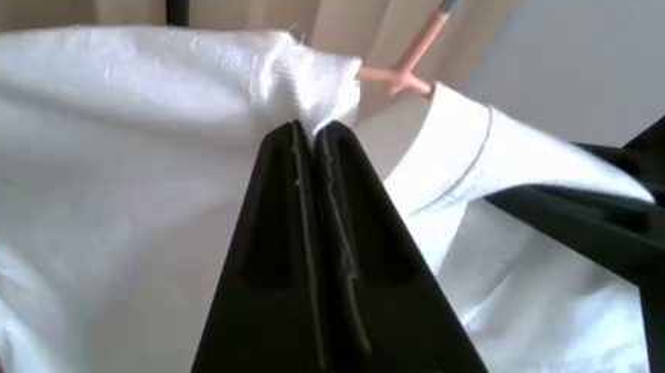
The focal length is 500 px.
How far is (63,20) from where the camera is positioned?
546 millimetres

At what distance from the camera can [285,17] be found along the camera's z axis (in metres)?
0.757

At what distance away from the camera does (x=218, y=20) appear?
2.257ft

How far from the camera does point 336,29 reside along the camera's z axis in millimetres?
860

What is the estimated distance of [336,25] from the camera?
85.0 cm

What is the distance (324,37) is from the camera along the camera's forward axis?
85.2 centimetres

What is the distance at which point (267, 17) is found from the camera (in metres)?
0.733
